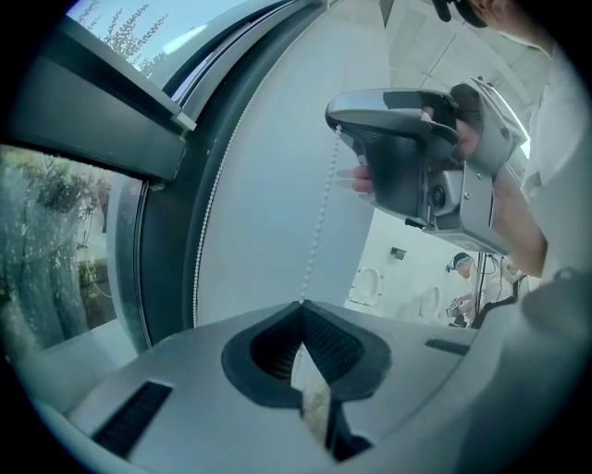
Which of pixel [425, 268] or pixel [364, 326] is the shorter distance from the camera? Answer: pixel [364, 326]
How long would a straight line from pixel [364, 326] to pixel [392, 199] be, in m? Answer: 0.11
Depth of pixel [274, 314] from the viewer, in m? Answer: 0.08
